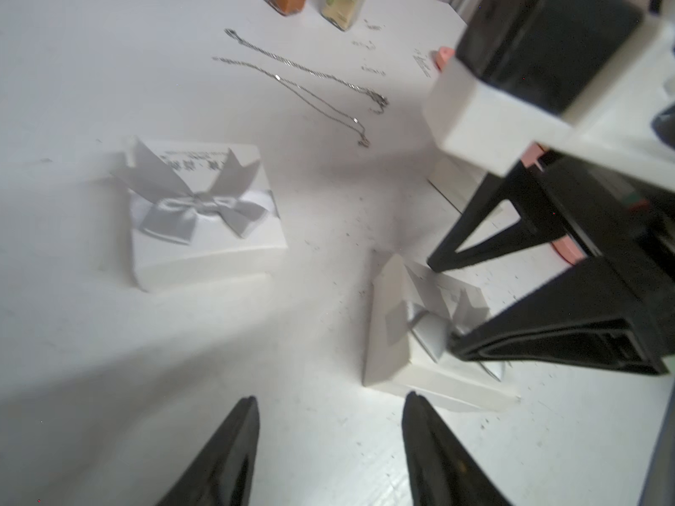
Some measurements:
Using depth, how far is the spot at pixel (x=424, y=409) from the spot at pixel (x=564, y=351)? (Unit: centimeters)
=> Close to 10 centimeters.
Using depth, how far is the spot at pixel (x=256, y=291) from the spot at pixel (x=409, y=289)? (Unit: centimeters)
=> Close to 9 centimeters.
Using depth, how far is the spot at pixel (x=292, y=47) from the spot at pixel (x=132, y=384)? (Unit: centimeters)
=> Close to 34 centimeters.
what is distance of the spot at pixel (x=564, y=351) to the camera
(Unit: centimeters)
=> Depth: 14 centimeters.
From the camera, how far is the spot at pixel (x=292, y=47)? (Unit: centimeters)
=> 32 centimeters.
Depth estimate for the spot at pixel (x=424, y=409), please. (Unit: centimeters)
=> Estimated at 9 centimeters.
